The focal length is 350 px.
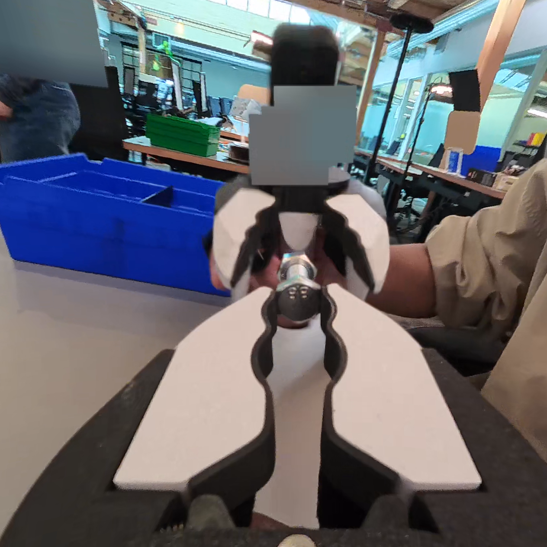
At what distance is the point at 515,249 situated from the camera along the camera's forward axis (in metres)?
0.383

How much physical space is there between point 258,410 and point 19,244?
18.65 inches

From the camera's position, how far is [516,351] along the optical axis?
0.334m

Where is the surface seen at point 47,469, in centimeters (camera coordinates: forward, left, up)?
(6.4, 4.2, -3.7)

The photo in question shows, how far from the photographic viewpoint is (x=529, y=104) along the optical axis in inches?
177.38

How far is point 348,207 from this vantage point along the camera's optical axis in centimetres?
21.5

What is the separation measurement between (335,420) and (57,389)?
0.276m

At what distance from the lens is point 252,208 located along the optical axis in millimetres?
210

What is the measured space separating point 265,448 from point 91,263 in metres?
0.439

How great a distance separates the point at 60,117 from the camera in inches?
65.70

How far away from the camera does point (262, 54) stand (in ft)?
8.286

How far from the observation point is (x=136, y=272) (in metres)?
0.449

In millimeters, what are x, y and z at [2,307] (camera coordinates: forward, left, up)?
(361, 261, -37)

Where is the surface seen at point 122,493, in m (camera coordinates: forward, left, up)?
(0.059, 0.026, -0.039)

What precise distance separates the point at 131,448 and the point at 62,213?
416 mm

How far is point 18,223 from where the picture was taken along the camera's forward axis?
42.9cm
